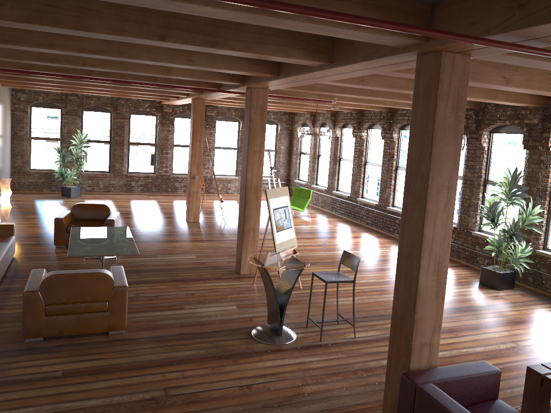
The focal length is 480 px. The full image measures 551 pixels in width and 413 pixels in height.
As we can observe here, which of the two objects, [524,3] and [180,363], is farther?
[180,363]

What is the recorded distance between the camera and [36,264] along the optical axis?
25.5 feet

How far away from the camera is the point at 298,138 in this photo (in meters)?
17.6

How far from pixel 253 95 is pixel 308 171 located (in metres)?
9.18

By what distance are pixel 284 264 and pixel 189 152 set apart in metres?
7.17

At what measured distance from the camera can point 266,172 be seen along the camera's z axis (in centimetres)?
1798

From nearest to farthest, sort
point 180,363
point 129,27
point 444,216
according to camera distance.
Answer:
point 444,216, point 129,27, point 180,363

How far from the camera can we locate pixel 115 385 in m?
4.35

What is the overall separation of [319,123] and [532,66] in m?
11.8

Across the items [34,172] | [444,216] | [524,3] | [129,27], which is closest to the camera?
[524,3]

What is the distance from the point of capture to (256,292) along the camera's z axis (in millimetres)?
7110

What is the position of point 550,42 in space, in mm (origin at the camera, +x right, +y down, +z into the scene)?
(1758, -907, 3050)

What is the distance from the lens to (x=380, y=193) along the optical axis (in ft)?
41.1

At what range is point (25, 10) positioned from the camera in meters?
3.80

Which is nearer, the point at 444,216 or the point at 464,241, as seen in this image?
the point at 444,216

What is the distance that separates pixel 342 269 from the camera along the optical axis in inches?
341

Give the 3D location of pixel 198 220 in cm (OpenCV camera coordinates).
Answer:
(-196, 92, 1208)

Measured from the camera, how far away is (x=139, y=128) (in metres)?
16.1

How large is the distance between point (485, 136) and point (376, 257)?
10.5ft

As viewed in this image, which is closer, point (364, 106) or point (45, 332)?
point (45, 332)

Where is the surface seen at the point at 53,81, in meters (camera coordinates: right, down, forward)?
(-4.88, -2.27, 10.49)

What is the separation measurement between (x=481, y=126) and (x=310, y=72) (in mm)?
5394

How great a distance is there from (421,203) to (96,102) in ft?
45.2
